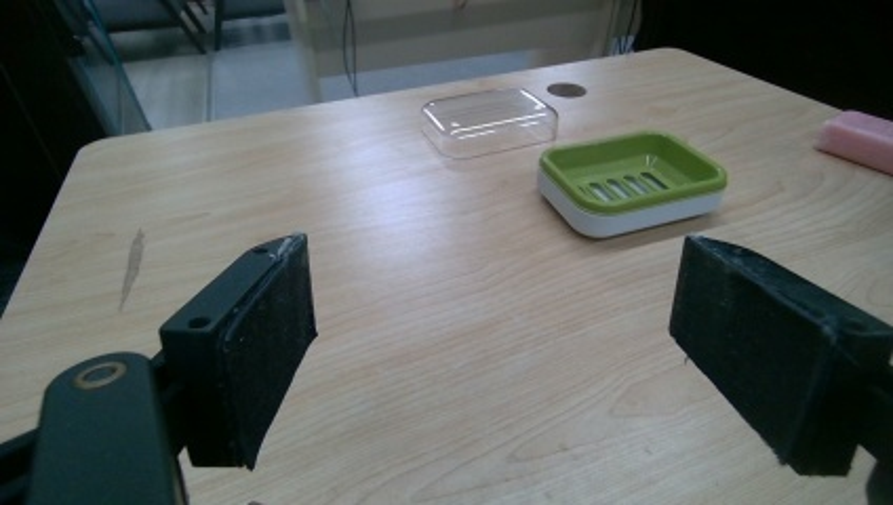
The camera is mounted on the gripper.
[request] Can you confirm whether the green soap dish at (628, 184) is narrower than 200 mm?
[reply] yes
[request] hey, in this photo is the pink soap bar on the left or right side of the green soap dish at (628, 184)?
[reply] right
